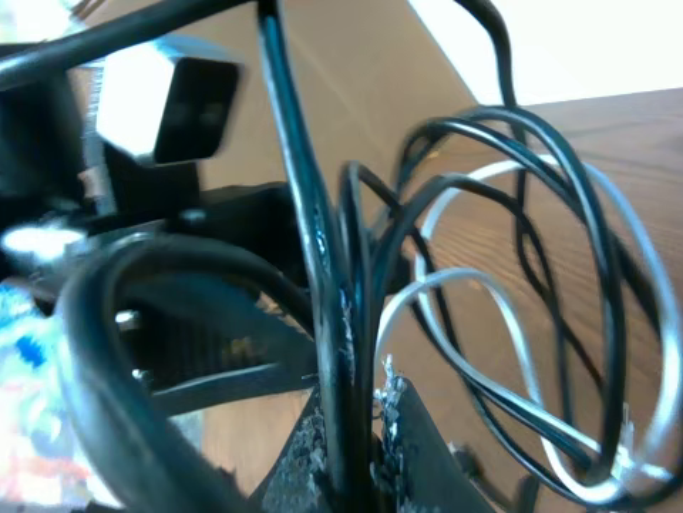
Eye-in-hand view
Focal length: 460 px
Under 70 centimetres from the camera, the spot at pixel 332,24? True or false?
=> false
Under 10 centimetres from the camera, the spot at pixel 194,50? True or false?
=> false
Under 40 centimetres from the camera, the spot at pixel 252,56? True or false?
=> false
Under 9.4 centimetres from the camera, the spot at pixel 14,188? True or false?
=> false
